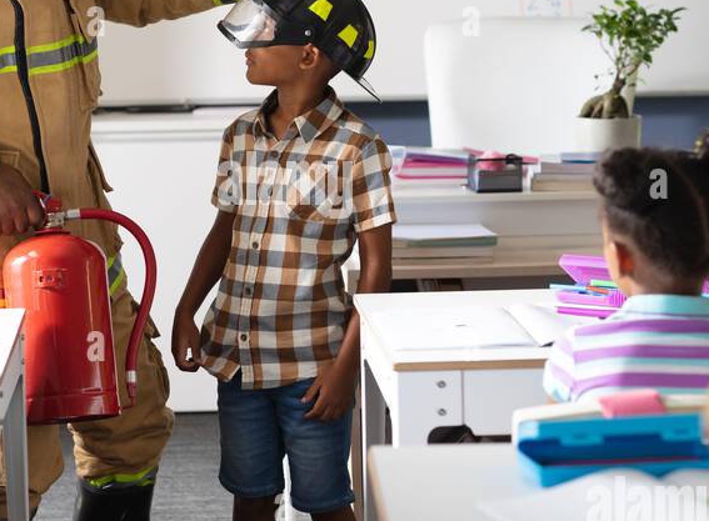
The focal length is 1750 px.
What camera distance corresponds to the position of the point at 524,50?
15.2 feet

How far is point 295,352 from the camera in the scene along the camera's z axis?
9.54ft

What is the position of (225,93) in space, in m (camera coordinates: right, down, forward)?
(-0.39, -0.51, 5.30)

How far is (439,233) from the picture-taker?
149 inches

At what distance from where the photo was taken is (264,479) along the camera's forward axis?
296 centimetres

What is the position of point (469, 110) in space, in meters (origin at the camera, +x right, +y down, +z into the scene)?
(0.30, -0.40, 4.62)

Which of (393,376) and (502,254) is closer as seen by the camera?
(393,376)

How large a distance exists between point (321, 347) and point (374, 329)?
22 centimetres

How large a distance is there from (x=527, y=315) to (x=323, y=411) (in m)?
0.38

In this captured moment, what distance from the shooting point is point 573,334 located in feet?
7.28

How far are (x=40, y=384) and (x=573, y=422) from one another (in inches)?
47.4

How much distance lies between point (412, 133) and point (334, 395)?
267 cm

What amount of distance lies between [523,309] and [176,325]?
618 mm

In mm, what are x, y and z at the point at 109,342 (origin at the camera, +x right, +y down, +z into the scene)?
(-398, 134, 2830)

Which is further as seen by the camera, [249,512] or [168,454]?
[168,454]

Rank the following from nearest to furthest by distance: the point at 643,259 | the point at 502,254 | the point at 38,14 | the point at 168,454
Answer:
the point at 643,259 < the point at 38,14 < the point at 502,254 < the point at 168,454

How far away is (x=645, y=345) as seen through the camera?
2.14 m

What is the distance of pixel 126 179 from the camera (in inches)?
193

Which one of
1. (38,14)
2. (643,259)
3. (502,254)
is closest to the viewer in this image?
(643,259)

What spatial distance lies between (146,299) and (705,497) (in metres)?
1.27

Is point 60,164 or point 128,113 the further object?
point 128,113

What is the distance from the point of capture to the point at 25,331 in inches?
110

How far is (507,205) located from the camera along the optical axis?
12.9ft
